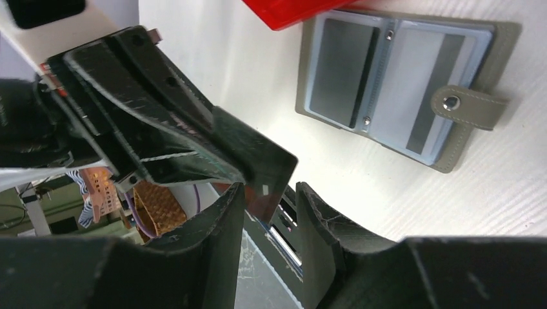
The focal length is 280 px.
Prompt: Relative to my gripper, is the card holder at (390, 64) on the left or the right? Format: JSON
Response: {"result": "right"}

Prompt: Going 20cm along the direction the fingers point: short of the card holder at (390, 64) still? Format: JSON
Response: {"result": false}

